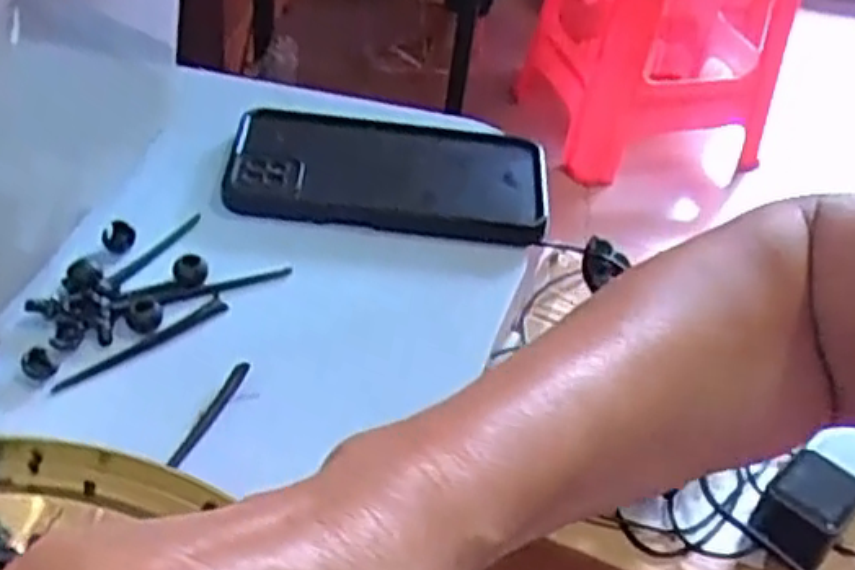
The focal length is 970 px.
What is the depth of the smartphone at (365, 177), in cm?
51.8
